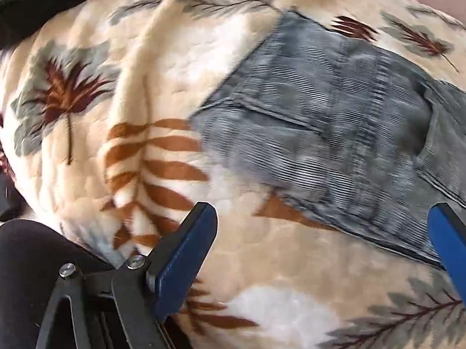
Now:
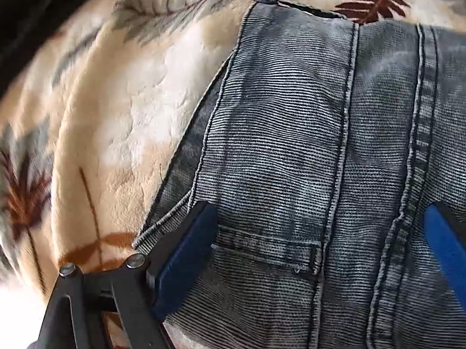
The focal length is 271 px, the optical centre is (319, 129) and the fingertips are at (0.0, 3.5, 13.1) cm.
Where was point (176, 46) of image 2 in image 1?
[223, 25]
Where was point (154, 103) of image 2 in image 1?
[207, 52]
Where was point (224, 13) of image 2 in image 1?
[259, 14]
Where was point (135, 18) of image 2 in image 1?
[189, 0]
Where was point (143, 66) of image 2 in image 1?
[197, 31]
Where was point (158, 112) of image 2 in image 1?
[210, 57]
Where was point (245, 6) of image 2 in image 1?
[275, 13]
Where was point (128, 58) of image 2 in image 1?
[185, 23]
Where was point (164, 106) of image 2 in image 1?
[215, 55]
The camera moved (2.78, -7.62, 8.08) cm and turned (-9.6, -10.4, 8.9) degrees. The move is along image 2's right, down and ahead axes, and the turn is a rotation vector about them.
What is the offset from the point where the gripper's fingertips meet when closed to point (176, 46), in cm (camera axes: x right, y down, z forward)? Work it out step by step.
Match in image 1: (223, 25)
Lens distortion: large, but it mostly cancels out here
Corrected for the turn = (223, 25) rotated by (9.6, 10.4, -8.9) degrees = (252, -10)
Disparity in x = 252 - 176 = 76 px
Pixels from centre = 252 - 319 = -67 px
Depth = (focal length * move right - pixels from centre * move ahead) / disparity = (271 * 2.78 - (-67) * 8.08) / 76 = (753.38 - (-541.36)) / 76 = 1294.74 / 76 = 17.0 cm
Right of the camera ≈ -10.4 cm
Down from the camera ≈ -6.0 cm
Offset = (right, down, depth) - fingertips = (-10.4, -6.0, 17.0) - (0.0, 3.5, 13.1) = (-10.4, -9.5, 3.9) cm
Is that point where the fingertips would close? no
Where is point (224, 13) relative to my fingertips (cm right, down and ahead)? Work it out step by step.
Match in image 1: (259, 14)
Lens distortion: large, but it mostly cancels out here
Corrected for the turn = (259, 14) rotated by (9.6, 10.4, -8.9) degrees = (285, -32)
Disparity in x = 285 - 224 = 61 px
Pixels from centre = 285 - 319 = -34 px
Depth = (focal length * move right - pixels from centre * move ahead) / disparity = (271 * 2.78 - (-34) * 8.08) / 61 = (753.38 - (-274.72)) / 61 = 1028.1 / 61 = 16.9 cm
Right of the camera ≈ -6.6 cm
Down from the camera ≈ -8.2 cm
Offset = (right, down, depth) - fingertips = (-6.6, -8.2, 16.9) - (0.0, 3.5, 13.1) = (-6.6, -11.7, 3.8) cm
Is that point where the fingertips would close? no
